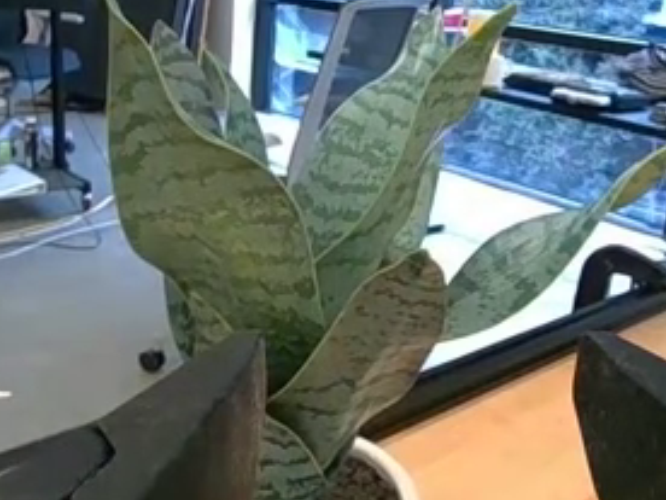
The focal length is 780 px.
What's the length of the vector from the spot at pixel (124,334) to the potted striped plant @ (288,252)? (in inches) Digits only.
95.0
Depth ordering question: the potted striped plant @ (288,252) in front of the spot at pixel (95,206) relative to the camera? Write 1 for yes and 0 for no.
1
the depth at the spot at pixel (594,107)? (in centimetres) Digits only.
242.9
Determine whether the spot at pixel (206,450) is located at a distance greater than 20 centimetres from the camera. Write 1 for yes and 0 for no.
0
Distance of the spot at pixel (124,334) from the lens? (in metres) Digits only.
2.509
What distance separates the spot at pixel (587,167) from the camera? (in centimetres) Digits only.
336.8
